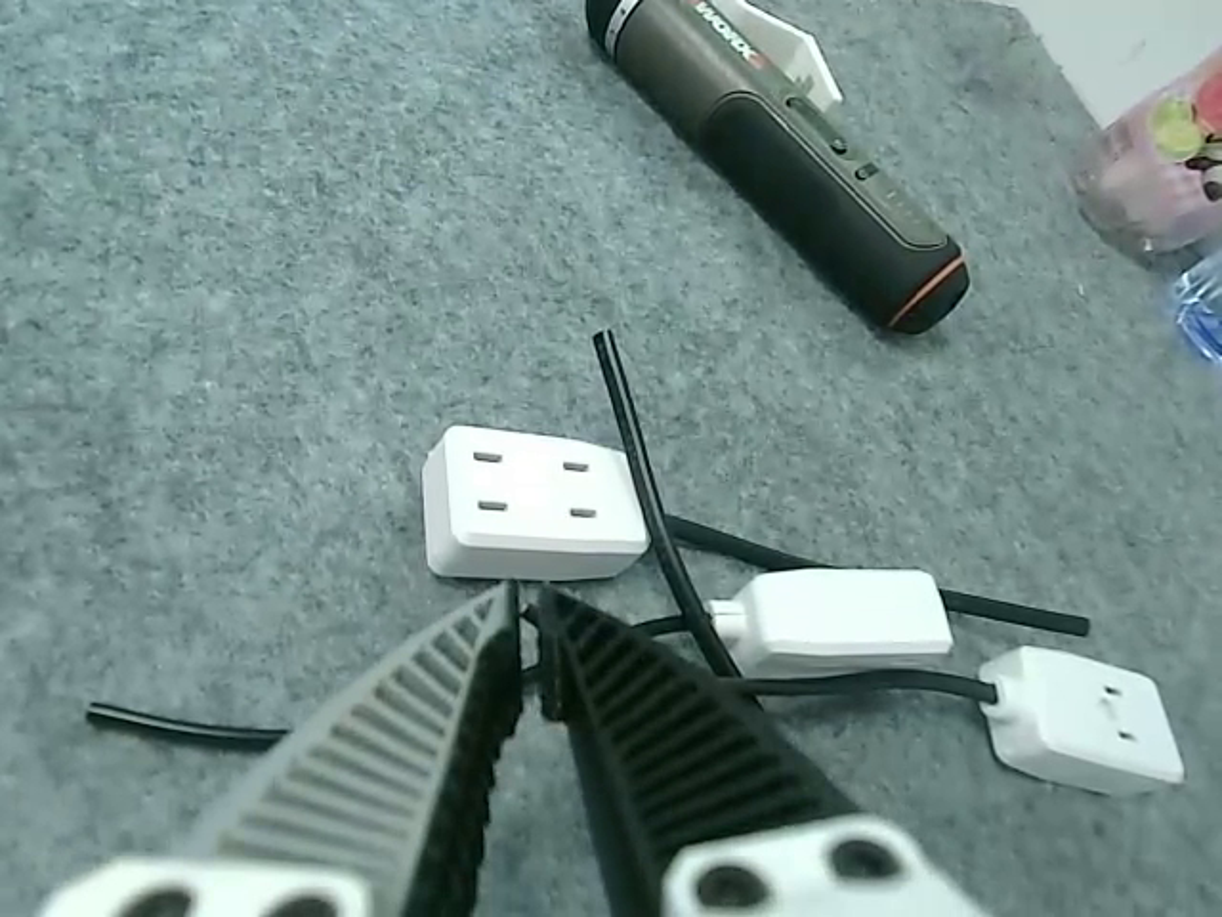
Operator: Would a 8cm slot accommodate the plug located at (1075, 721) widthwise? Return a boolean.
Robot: True
